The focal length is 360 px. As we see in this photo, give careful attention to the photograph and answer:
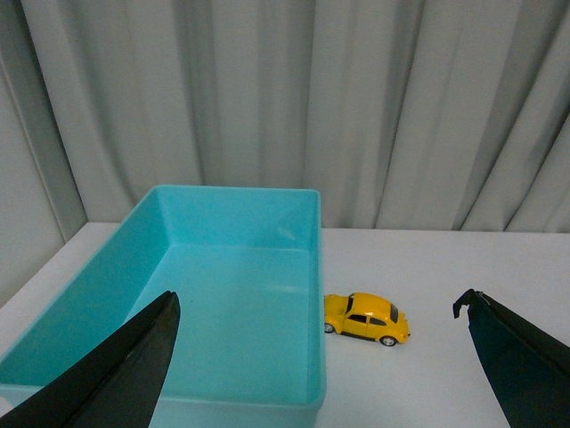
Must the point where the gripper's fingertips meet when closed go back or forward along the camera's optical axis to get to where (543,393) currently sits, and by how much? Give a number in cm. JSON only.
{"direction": "back", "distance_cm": 2.8}

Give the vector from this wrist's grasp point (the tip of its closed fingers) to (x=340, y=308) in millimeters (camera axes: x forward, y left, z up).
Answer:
(306, -55, -82)

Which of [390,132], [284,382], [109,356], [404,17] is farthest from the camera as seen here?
[390,132]

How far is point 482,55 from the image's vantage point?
0.43 metres

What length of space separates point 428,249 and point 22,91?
2.045 feet

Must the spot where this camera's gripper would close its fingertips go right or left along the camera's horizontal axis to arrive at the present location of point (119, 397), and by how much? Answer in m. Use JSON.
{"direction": "left", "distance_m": 0.042}

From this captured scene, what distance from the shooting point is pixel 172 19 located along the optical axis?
1.401 ft

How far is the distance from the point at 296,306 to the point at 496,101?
38.4cm

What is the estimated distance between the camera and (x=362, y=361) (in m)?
0.38

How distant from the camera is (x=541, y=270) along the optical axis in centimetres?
52.5

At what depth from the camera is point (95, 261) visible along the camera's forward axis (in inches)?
14.46

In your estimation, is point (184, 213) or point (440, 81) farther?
point (184, 213)

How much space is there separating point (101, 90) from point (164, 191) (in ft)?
0.54

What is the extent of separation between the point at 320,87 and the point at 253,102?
9.2 centimetres

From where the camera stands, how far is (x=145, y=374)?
0.263 feet

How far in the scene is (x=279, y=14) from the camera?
1.412 ft

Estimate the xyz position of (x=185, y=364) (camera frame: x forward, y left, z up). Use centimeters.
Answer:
(37.5, 10.5, -15.4)

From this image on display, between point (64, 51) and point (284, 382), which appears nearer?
point (284, 382)

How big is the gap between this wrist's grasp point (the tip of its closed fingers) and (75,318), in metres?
0.32

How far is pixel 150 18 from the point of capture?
0.43 meters

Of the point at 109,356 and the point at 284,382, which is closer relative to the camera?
the point at 109,356

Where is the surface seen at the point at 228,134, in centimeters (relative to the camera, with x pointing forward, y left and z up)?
(50.8, 8.0, 12.1)

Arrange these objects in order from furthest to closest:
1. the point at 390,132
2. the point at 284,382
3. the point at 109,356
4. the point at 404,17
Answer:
the point at 390,132 → the point at 404,17 → the point at 284,382 → the point at 109,356

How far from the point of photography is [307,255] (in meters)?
0.54

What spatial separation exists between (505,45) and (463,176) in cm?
18.0

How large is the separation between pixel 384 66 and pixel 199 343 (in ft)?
1.34

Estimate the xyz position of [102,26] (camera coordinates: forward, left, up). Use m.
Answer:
(0.450, 0.232, 0.246)
